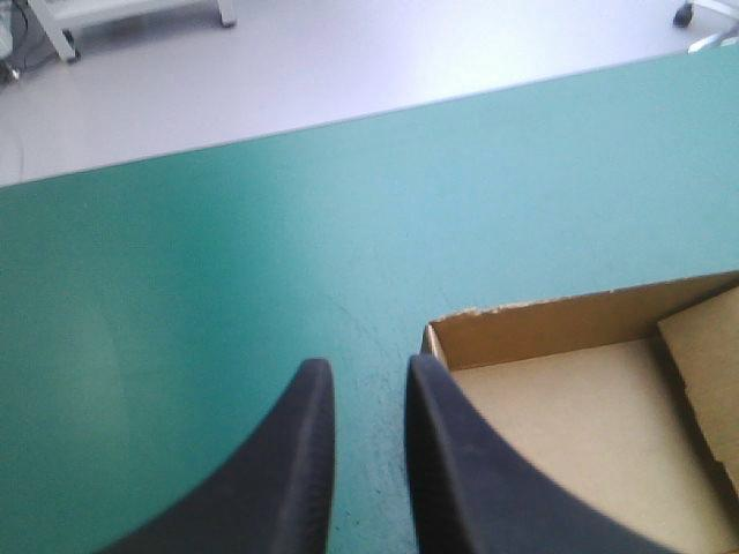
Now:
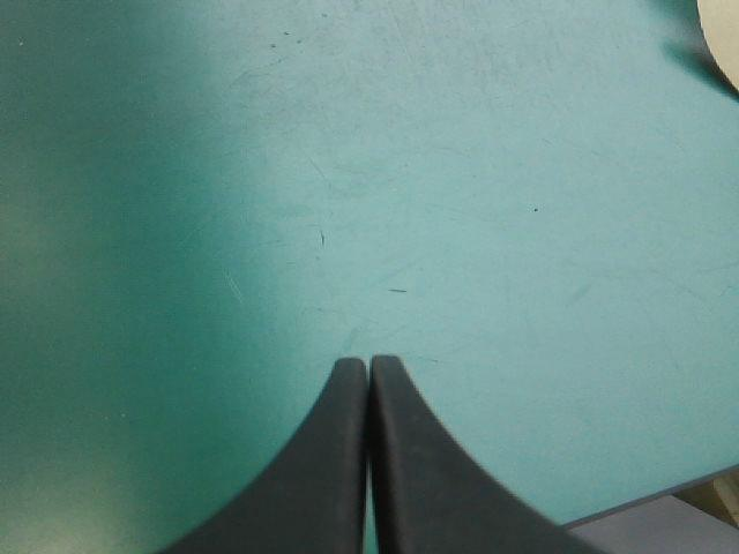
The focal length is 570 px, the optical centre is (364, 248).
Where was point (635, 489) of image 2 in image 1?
out of view
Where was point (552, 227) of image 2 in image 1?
out of view
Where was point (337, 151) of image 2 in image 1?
out of view
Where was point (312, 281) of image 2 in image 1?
out of view
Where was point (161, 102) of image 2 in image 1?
out of view
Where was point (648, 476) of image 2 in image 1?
out of view
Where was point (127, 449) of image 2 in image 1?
out of view
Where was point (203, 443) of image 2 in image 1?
out of view
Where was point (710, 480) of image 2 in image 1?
out of view
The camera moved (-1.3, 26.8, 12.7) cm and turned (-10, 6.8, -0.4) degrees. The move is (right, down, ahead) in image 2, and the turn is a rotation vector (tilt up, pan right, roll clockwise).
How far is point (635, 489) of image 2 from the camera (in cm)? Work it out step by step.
Match in image 1: out of view, so can't triangulate
Depth by eye ≈ 27.2 cm
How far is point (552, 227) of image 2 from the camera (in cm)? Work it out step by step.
Match in image 1: out of view, so can't triangulate
Depth by eye ≈ 32.0 cm
